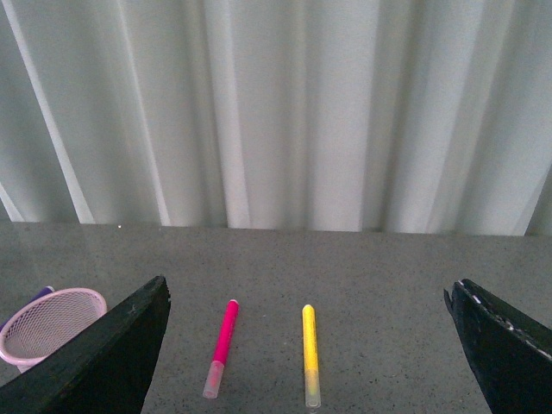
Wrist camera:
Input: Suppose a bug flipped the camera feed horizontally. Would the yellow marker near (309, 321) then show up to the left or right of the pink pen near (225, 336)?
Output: Left
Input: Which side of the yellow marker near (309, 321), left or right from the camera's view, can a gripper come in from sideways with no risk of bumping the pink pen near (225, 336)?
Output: Right
